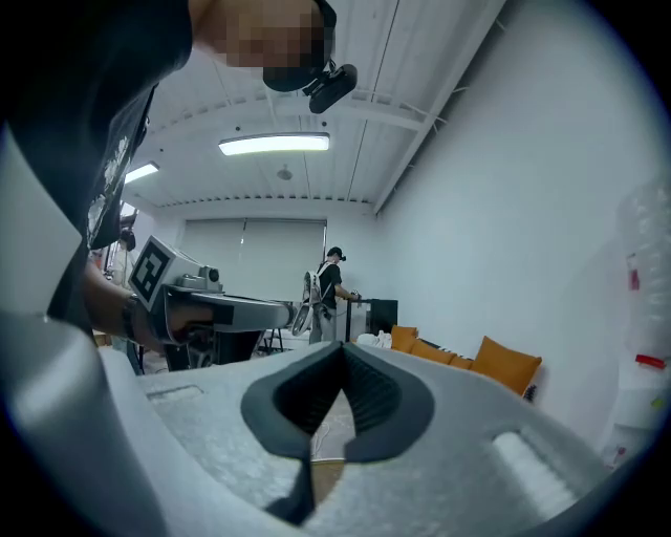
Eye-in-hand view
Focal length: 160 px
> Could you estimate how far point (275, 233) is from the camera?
3.38 meters
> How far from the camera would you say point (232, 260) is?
3.20 meters
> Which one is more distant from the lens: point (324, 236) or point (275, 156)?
point (324, 236)
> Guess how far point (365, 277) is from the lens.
3.17 meters
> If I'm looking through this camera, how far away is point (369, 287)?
3.13 meters
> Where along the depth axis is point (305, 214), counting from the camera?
3.27 meters
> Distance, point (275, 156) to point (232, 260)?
2.42 meters
